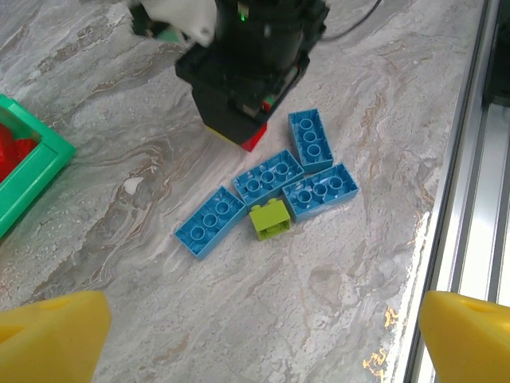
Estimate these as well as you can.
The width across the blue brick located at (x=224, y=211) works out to 35 mm.
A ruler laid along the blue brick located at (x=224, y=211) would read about 64 mm.
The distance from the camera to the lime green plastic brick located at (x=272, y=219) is 271 mm.
